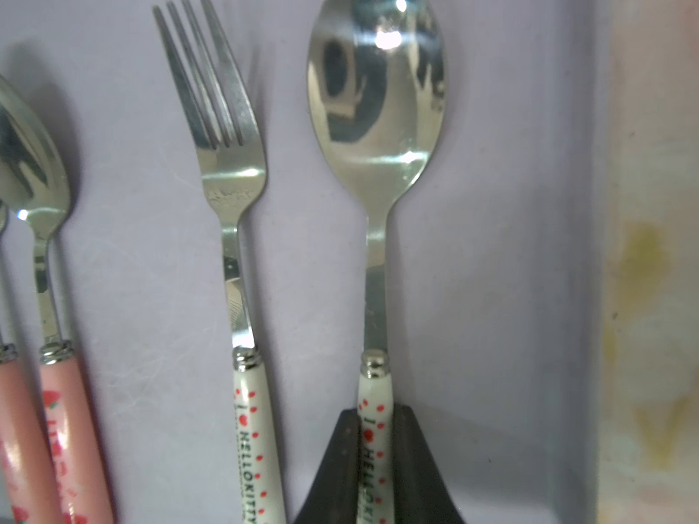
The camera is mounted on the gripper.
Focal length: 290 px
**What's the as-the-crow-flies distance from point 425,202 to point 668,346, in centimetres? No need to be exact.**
8

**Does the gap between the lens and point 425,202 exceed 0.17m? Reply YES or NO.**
NO

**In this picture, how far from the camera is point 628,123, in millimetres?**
71

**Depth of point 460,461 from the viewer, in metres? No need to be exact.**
0.09

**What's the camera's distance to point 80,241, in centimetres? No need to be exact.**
12

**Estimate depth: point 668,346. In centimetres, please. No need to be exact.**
8

